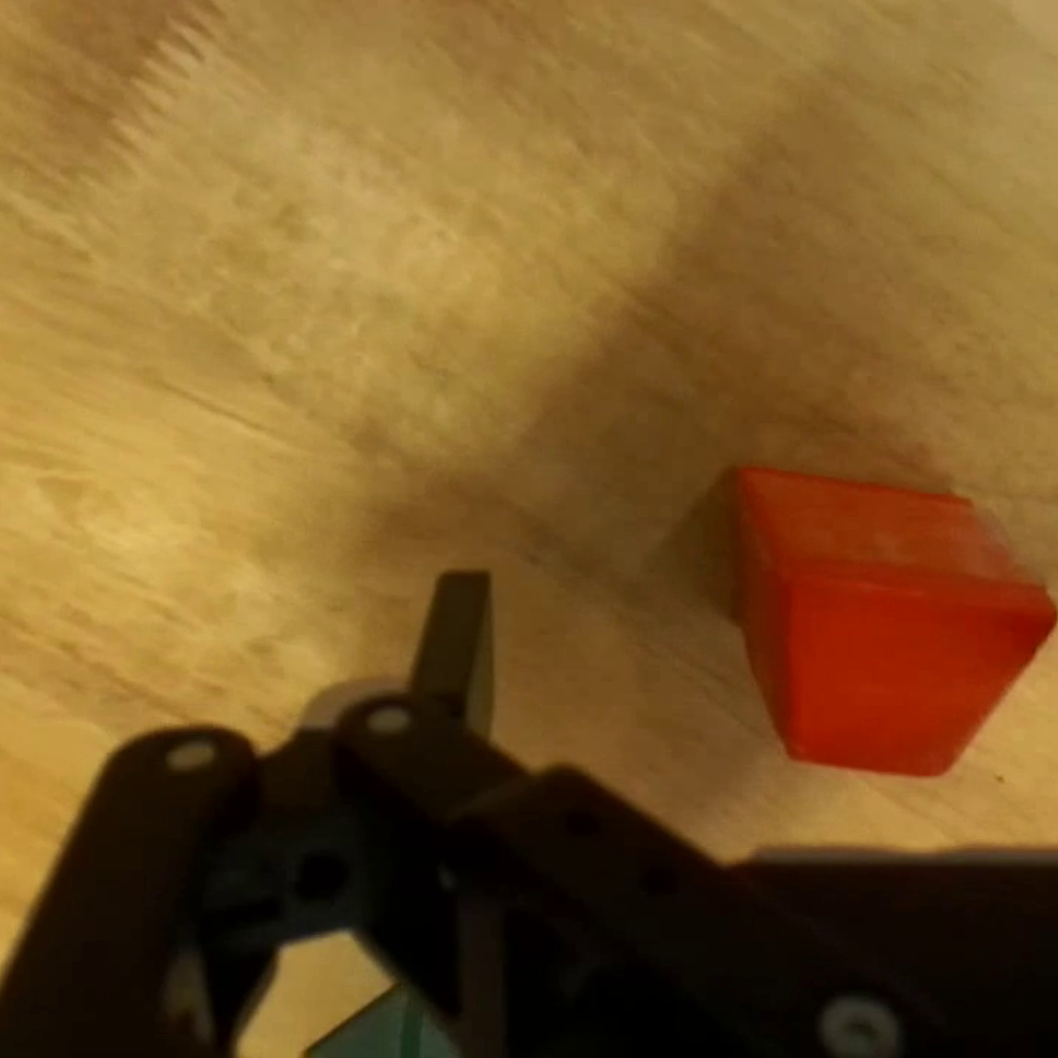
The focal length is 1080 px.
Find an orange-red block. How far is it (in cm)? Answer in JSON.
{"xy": [900, 619], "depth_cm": 14.5}
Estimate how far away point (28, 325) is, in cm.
16.3
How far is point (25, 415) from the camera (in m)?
0.168
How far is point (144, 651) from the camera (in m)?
0.185
